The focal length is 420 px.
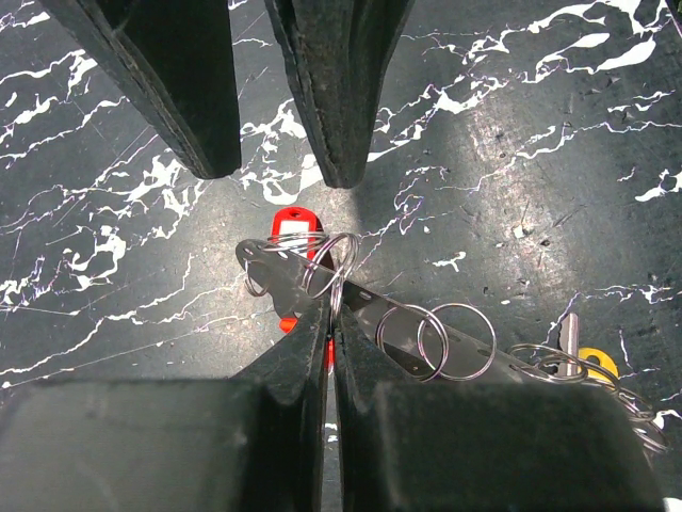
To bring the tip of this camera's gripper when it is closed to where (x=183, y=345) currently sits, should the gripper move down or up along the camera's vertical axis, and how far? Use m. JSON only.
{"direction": "down", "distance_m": 0.029}

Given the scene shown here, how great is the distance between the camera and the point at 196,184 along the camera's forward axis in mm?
242

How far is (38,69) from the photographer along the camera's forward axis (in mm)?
283

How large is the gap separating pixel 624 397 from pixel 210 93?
20.0 cm

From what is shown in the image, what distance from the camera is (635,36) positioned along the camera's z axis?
19.6 centimetres

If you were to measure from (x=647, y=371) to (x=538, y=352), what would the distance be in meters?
0.044

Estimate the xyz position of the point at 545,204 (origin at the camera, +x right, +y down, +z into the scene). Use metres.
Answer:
(0.100, -0.026, 0.196)

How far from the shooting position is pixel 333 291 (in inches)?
5.67

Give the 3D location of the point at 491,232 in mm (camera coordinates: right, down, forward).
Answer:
(76, -13, 201)

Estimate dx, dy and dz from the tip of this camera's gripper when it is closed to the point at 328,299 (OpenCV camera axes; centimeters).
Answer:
(0.0, -0.5, -0.4)

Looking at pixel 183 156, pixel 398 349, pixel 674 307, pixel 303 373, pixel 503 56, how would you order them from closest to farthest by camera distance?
pixel 303 373 < pixel 183 156 < pixel 398 349 < pixel 674 307 < pixel 503 56

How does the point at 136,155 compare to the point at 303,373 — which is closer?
the point at 303,373

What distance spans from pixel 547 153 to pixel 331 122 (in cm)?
15.5

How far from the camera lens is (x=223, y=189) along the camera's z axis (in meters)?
0.238

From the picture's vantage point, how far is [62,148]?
0.270 meters

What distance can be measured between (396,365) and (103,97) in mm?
272

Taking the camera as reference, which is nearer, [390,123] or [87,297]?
[390,123]

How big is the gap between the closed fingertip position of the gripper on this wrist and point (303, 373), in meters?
0.065

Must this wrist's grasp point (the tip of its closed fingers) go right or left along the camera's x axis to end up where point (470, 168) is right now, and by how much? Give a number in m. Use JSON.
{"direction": "right", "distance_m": 0.070}

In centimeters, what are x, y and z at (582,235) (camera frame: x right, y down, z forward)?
(11.5, -1.1, 19.1)

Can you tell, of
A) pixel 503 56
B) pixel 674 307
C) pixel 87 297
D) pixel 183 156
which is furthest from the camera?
pixel 87 297

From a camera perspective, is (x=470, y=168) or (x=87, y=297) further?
(x=87, y=297)

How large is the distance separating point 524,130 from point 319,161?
0.148 meters

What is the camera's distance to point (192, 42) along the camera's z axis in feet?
0.326

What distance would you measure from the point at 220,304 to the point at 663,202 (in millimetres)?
220

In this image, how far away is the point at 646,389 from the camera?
0.583 ft

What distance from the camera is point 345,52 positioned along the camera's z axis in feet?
0.242
